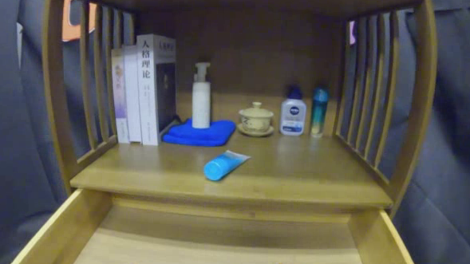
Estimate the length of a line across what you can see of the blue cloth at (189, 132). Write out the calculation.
Physical size ≈ 14.2 cm
Edges: (166, 132), (231, 133)
Size in the image = √((231 - 166)² + (133 - 132)²) = 65 px
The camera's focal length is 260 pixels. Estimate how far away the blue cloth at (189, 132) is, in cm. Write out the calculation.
Depth = focal length × physical size / size in the image = 260 × 14.2 / 65 = 56.8 cm
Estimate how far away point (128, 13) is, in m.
0.483
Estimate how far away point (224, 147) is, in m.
0.524
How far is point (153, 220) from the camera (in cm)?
46.5
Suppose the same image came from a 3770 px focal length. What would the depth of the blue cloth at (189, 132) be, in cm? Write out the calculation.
Depth = focal length × physical size / size in the image = 3770 × 14.2 / 65 = 823.6 cm
